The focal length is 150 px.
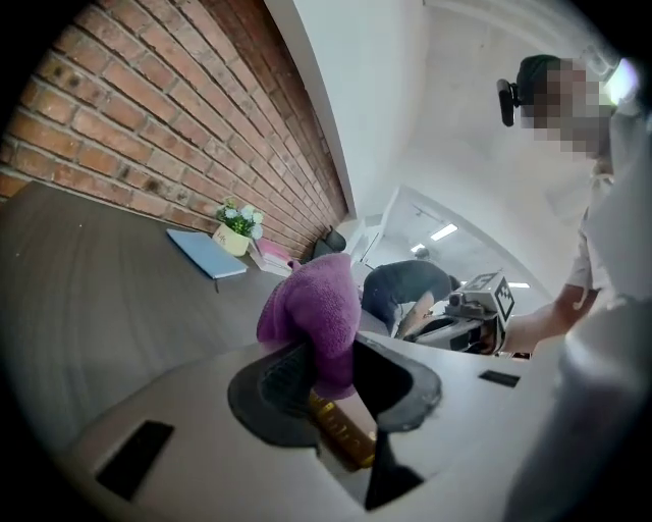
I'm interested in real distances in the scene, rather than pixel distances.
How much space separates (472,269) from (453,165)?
3.939 meters

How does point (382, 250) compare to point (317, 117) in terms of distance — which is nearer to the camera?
point (317, 117)

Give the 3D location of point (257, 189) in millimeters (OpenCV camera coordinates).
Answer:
(-304, -289, 589)

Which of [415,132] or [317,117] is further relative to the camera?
[415,132]

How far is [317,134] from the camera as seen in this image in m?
0.668

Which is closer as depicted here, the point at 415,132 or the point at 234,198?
the point at 234,198

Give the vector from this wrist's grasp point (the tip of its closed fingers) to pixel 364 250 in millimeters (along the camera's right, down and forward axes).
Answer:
(639, -179, 2679)

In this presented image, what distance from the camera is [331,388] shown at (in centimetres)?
9.0

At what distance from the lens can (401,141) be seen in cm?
147.8

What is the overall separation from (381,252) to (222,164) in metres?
4.934

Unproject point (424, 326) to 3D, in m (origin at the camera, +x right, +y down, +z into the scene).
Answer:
(0.142, 0.104, 0.198)

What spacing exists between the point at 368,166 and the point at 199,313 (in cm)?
131.6

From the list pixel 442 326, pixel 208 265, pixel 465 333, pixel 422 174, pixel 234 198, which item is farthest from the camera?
pixel 422 174

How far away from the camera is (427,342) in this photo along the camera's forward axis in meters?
0.154

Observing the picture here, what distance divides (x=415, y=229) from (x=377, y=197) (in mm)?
3229

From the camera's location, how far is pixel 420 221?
3695 mm

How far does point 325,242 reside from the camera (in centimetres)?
128.0

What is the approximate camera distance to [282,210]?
0.808m

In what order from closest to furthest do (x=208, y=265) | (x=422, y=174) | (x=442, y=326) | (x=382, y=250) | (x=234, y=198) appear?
(x=442, y=326), (x=208, y=265), (x=234, y=198), (x=422, y=174), (x=382, y=250)

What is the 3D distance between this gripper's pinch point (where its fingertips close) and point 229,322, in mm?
214

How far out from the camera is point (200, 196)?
1.310 feet

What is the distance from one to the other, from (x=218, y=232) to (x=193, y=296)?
32.1 cm

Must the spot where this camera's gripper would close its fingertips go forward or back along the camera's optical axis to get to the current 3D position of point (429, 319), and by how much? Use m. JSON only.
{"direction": "forward", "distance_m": 0.109}

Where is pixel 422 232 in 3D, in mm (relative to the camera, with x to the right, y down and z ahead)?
(2729, -708, 4090)

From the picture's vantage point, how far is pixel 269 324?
101 millimetres

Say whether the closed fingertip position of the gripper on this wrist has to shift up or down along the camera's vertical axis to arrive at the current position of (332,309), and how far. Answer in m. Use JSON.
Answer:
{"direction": "up", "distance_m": 0.022}

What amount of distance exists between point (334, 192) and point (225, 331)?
1.204 metres
